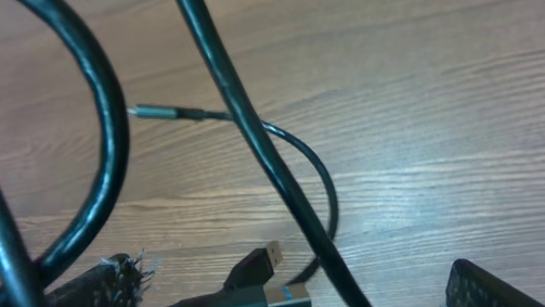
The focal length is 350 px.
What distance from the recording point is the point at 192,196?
499 millimetres

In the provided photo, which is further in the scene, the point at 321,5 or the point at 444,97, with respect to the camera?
the point at 321,5

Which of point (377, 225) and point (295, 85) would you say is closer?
point (377, 225)

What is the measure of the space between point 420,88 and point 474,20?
0.395 feet

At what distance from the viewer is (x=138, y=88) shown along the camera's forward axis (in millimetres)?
597

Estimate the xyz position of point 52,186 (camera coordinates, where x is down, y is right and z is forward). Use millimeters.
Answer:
(52, -352, 590)

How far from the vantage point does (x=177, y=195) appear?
0.508m

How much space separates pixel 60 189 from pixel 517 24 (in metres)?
0.706

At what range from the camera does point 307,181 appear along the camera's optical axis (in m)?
0.451

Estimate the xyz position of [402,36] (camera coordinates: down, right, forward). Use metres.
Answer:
(-0.162, 0.180, 0.469)

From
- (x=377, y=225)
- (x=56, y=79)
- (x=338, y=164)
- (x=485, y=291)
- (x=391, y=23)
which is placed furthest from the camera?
(x=56, y=79)

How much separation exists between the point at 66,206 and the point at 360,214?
0.449m

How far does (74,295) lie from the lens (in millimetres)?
73

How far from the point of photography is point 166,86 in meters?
0.578

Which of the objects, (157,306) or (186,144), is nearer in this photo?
(157,306)

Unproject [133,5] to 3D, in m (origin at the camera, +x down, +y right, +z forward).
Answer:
(-0.274, -0.256, 0.665)

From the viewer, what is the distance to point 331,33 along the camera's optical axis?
19.98 inches

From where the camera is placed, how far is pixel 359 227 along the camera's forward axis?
0.412 meters

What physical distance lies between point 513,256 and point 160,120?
50.0cm

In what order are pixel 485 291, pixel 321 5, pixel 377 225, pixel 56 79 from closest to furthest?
pixel 485 291 < pixel 377 225 < pixel 321 5 < pixel 56 79

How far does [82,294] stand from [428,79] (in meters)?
0.453

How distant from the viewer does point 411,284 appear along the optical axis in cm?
37.6

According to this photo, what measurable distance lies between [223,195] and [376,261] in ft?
0.705
